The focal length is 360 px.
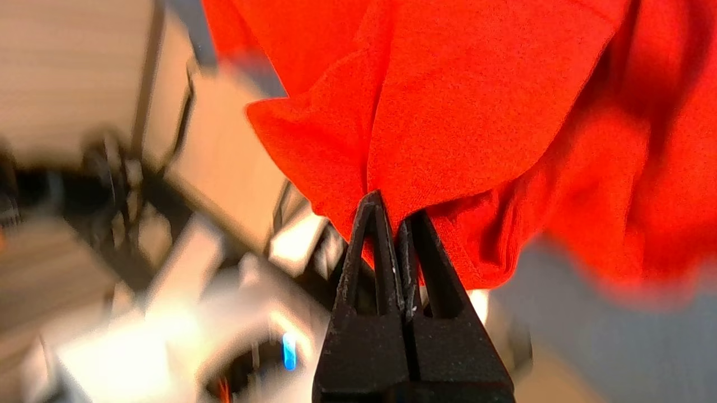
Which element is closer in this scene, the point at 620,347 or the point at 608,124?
the point at 608,124

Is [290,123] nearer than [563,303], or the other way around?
[290,123]

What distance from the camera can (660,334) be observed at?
0.204 meters

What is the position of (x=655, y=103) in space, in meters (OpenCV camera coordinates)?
(0.113, -0.038, 0.136)

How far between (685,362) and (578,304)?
59mm

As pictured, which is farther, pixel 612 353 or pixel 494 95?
pixel 612 353

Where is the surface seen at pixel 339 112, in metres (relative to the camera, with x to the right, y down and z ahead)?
(-0.008, -0.032, 0.128)

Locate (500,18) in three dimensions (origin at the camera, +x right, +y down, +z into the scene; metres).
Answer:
(0.048, -0.063, 0.122)

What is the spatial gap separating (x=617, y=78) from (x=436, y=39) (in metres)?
0.076

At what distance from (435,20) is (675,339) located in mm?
219

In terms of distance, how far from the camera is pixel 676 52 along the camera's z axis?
0.128 meters

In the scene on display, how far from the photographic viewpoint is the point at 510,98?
12.1cm

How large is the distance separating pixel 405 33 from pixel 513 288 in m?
0.185

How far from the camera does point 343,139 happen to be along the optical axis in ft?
0.422

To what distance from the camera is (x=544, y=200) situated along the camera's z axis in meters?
0.159

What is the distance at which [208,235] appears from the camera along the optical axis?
1.408ft

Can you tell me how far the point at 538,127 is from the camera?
12.2 centimetres

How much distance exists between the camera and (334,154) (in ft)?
0.426

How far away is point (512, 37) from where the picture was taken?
122 mm

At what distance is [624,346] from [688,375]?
3.1 centimetres
